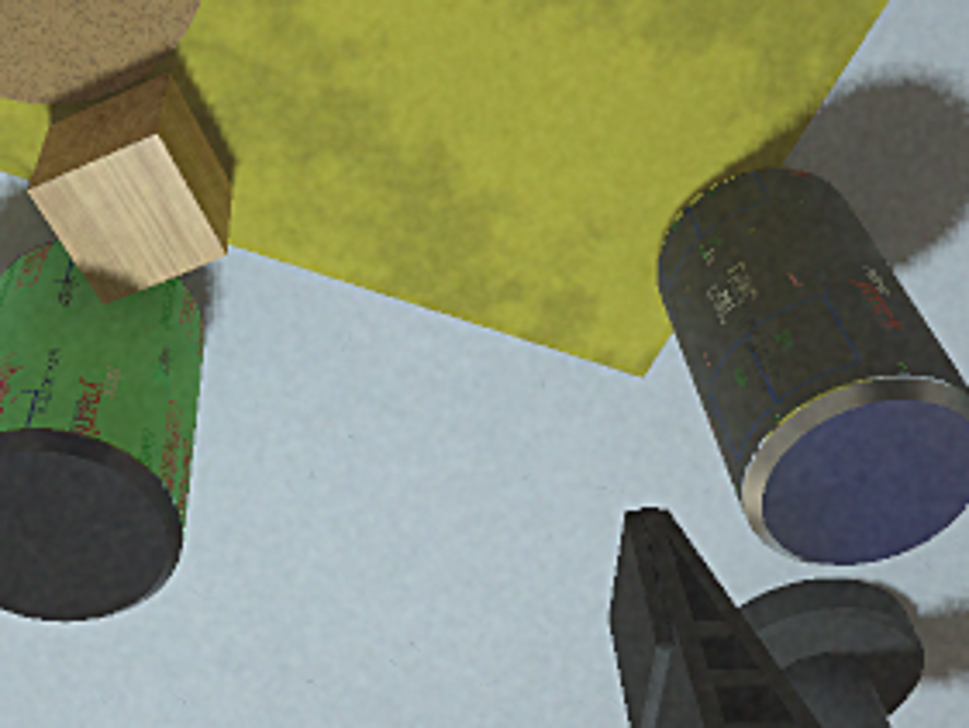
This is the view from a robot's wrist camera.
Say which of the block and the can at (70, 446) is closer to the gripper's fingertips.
can
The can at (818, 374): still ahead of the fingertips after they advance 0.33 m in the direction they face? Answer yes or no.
No.
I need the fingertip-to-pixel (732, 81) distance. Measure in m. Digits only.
0.311
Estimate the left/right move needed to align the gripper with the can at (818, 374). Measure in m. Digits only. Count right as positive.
0.131
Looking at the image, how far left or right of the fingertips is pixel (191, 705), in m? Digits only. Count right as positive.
-0.063
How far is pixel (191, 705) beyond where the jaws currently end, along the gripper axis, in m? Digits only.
0.276
